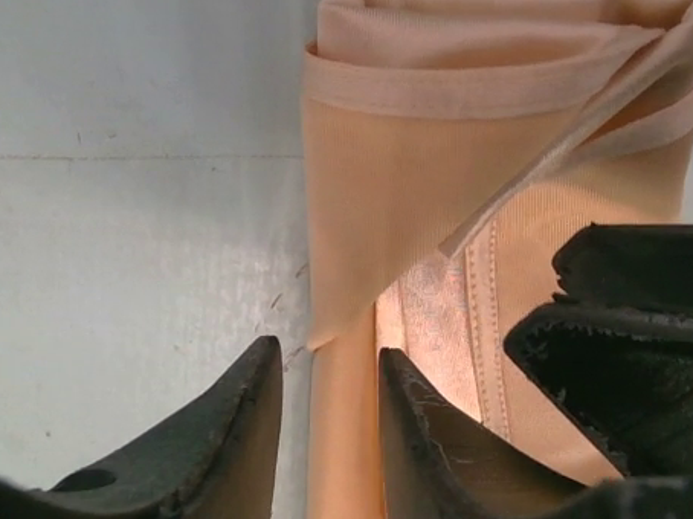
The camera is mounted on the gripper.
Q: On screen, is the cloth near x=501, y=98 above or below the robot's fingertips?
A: In the image, the cloth near x=501, y=98 is above the robot's fingertips.
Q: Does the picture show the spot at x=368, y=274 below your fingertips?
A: No.
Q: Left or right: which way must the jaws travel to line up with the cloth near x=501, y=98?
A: Easy: right.
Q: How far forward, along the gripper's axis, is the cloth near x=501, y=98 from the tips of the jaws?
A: 2.1 cm ahead.
